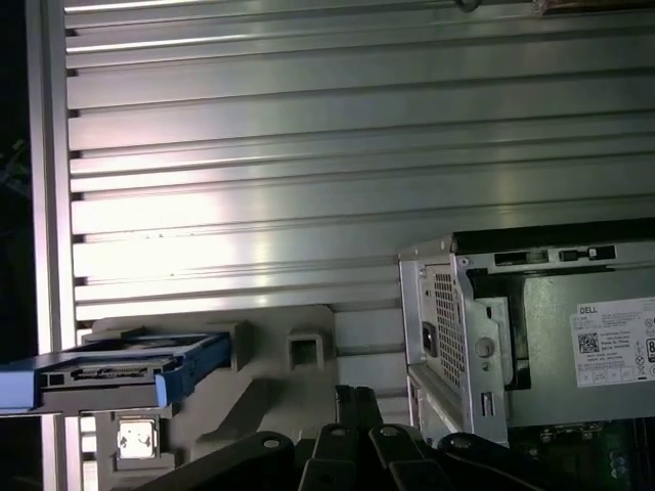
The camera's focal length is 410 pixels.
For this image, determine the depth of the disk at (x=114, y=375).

8.4 in

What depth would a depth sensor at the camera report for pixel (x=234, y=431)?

9.4 in

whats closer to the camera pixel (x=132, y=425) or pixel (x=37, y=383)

pixel (x=37, y=383)

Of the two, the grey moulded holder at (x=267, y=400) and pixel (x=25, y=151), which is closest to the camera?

the grey moulded holder at (x=267, y=400)

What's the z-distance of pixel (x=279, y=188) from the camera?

14.8 in

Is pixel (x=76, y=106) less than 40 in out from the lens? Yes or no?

yes

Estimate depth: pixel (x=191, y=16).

15.1 in

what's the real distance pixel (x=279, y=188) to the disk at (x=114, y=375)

8.4 in

